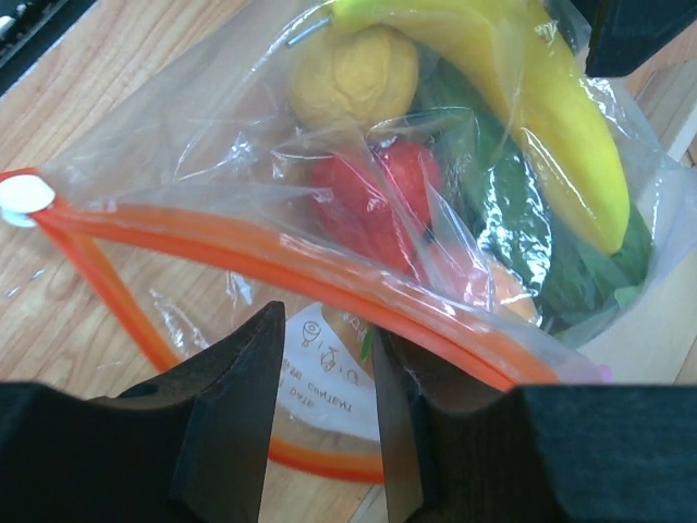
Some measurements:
At full length, the small yellow fruit at 359,76 measures close to two inches.
In camera coordinates, the red fruit at 359,215 has a depth of seven inches.
